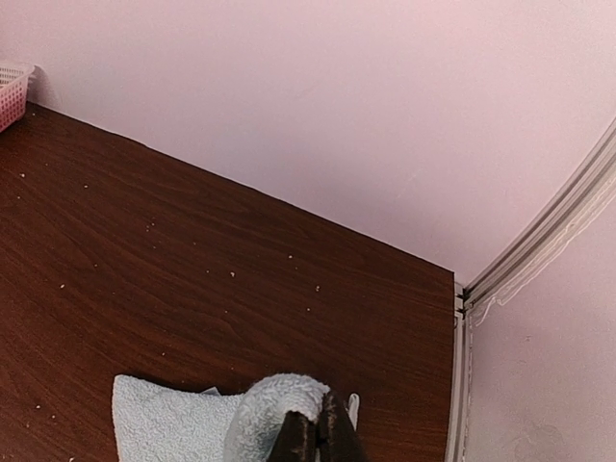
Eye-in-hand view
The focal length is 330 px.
**Order point [249, 152] and point [238, 40] by distance to the camera: which is closest?
A. point [238, 40] B. point [249, 152]**
A

**How far into the scene is point [372, 449], counting from the camera?
A. 19 cm B. 30 cm**
B

**Point [357, 71] from point [249, 152], distance?
A. 20 cm B. 9 cm C. 6 cm D. 14 cm**
A

**Less than 40 cm from the camera: is that where point [427, 34] is?
A. Yes B. No**
A

**Out of point [265, 335] and point [420, 296], which one is the farther away?
A. point [265, 335] B. point [420, 296]**
B

**What distance is there between point [427, 34] and point [238, 40]?
A. 14 cm B. 23 cm**
B

**distance camera point [357, 71]
A. 35 cm B. 51 cm**
A

